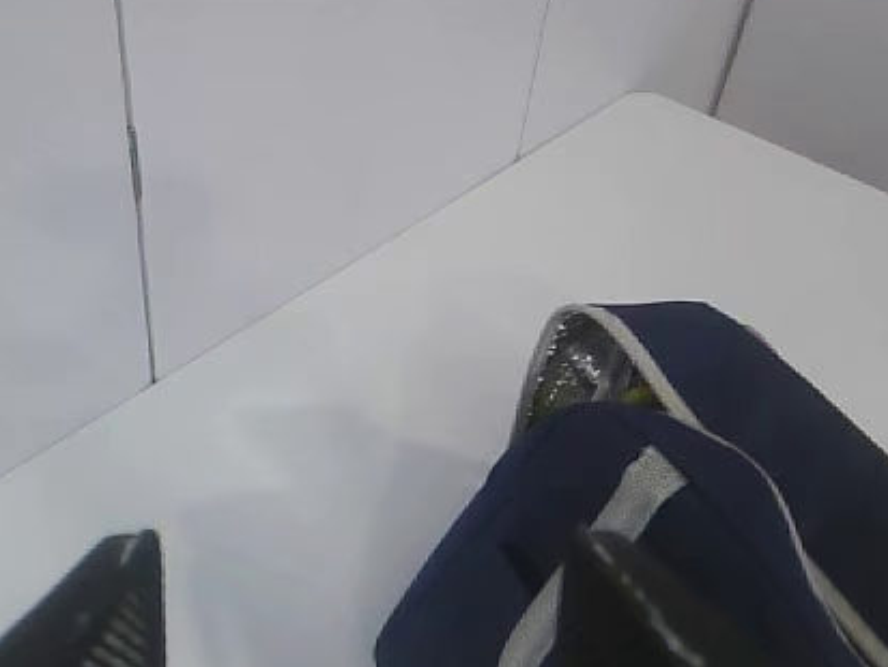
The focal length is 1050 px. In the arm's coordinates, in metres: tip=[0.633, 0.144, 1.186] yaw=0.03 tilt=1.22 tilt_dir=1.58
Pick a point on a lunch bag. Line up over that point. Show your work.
Lunch bag: pixel (770, 427)
Where the gripper would land: below the picture
Offset right in the picture ≈ 0.177 m
Offset up in the picture ≈ 0.223 m
Picture right, in the arm's axes = (cos(yaw), sin(yaw)) = (cos(0.03), sin(0.03)) = (1.000, 0.030)
Picture up, in the arm's axes = (-sin(yaw), cos(yaw)) = (-0.030, 1.000)
Move = offset right × picture right + offset up × picture up = 0.177 × (1.000, 0.030) + 0.223 × (-0.030, 1.000) = (0.170, 0.228) m
Target = tip + move = (0.633, 0.144) + (0.170, 0.228) = (0.803, 0.372) m
Length of the move = √(0.170² + 0.228²) = 0.284 m
Lined up already (within 0.02 m)? 0.284 ≥ 0.02, so no
